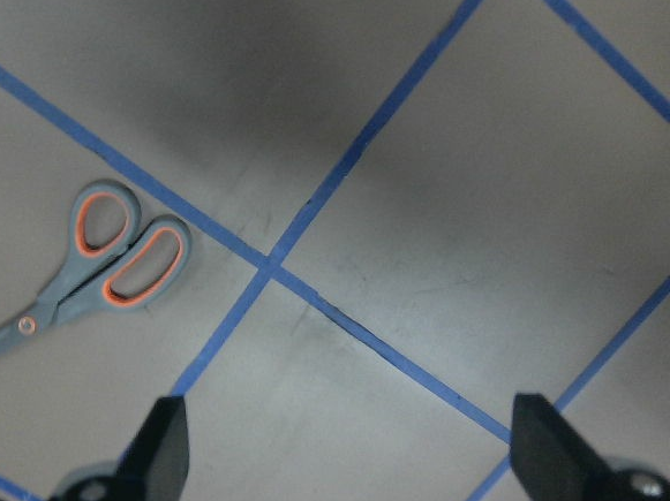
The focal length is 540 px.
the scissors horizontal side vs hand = Left
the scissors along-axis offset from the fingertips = 176 mm
